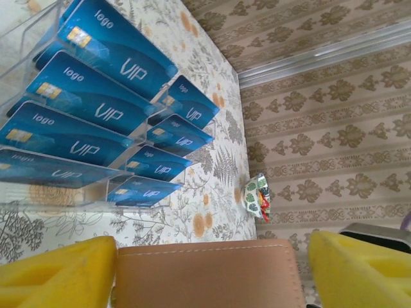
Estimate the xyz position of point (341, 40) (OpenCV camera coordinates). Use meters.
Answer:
(0.388, -0.329, 0.716)

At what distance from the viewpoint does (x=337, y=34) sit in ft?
2.251

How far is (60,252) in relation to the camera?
7.7 cm

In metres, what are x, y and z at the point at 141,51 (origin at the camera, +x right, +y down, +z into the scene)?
(-0.046, -0.071, 0.173)

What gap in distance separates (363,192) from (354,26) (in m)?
0.444

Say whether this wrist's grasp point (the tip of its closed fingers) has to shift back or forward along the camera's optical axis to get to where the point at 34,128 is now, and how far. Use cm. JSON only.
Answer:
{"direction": "forward", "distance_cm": 5.5}

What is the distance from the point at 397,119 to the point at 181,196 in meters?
0.623

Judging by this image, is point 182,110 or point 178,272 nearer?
point 178,272

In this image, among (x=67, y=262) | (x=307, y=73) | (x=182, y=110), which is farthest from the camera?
(x=307, y=73)

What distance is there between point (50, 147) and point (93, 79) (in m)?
0.055

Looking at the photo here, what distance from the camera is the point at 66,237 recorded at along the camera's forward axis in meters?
0.213

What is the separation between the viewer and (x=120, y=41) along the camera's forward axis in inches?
6.26

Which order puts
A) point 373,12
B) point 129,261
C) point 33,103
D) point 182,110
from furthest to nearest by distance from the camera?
1. point 373,12
2. point 182,110
3. point 33,103
4. point 129,261

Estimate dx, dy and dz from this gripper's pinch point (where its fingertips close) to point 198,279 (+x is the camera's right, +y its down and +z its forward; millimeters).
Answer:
(-5, 11, -5)

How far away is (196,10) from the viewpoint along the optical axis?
0.562 meters

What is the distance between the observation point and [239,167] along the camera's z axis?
0.676 m

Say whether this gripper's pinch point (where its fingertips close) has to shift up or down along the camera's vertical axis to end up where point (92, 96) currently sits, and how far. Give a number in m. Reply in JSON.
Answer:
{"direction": "up", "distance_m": 0.073}

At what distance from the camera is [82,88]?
0.156m

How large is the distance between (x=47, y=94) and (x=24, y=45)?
0.089 feet

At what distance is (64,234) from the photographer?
0.698ft

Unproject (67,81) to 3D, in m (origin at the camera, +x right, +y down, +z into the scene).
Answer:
(-0.084, -0.043, 0.148)

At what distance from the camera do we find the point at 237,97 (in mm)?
777

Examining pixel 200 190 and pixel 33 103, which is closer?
pixel 33 103

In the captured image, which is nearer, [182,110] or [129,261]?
[129,261]

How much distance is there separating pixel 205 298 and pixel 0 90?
5.92 inches

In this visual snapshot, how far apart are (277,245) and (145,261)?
0.164 feet

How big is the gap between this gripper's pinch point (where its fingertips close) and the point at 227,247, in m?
0.006
